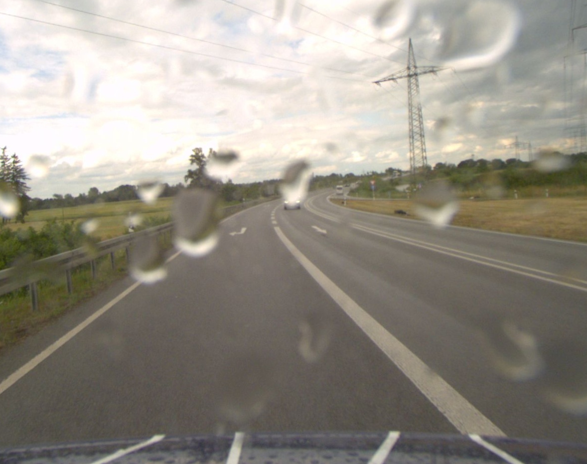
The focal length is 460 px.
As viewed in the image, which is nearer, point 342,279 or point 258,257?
point 342,279

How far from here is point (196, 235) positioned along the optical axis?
2118 cm

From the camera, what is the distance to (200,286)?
8.77 meters

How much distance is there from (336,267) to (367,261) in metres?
1.34

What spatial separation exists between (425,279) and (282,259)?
4216mm

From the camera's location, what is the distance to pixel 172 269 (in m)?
10.9

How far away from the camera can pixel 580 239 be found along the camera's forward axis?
644 inches

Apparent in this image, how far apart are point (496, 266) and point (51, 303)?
913 cm

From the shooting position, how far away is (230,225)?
87.1ft

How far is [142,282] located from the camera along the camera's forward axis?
9.16 metres

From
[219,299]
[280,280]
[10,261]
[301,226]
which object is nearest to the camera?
[219,299]

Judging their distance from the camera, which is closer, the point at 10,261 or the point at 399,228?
the point at 10,261

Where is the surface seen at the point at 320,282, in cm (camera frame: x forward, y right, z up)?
(896, 45, -94)

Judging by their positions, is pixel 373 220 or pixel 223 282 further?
pixel 373 220

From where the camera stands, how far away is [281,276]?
9.69 m

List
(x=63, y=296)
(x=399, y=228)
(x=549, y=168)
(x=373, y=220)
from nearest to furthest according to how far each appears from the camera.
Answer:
(x=63, y=296) < (x=399, y=228) < (x=373, y=220) < (x=549, y=168)

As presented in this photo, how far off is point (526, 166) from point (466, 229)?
65988 millimetres

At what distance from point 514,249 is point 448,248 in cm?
174

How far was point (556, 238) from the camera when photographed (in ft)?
52.4

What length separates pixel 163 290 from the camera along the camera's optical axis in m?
8.41

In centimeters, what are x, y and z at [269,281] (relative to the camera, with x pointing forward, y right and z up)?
(908, -53, -96)

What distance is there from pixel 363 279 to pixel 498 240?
8670mm

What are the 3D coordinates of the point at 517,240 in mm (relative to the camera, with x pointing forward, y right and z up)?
(16008, 7164, -233)
